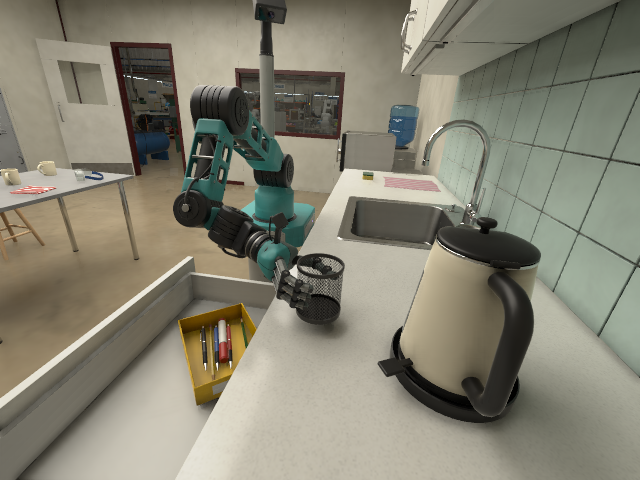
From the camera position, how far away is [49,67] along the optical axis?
14.888 ft

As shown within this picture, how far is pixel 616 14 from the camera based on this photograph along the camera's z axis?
1.923 feet

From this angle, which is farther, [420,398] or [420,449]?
[420,398]

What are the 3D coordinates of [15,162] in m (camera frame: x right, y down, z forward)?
(-4.035, -1.027, 3.914)

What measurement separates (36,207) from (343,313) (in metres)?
4.770

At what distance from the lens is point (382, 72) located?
4.290 m

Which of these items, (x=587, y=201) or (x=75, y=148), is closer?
(x=587, y=201)

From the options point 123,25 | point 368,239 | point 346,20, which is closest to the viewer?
point 368,239

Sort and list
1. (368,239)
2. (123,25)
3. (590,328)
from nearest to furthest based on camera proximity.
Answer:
(590,328)
(368,239)
(123,25)

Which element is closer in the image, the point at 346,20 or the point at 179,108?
the point at 346,20

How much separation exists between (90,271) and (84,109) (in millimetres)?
4025

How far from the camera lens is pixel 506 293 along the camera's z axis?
0.293 metres

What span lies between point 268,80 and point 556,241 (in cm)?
101.1

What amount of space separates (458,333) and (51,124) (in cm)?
660.4

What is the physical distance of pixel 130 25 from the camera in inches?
181.26

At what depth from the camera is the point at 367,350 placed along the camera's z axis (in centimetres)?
48.8

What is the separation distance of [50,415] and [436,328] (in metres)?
0.594

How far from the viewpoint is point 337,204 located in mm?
1268

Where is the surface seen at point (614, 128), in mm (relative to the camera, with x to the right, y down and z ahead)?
(558, -211, 560)

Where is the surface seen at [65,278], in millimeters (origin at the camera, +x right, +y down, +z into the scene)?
(-1950, 295, 2263)

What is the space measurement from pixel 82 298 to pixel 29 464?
2023 mm

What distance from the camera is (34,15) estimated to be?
14.326 ft

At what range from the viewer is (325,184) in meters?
5.057
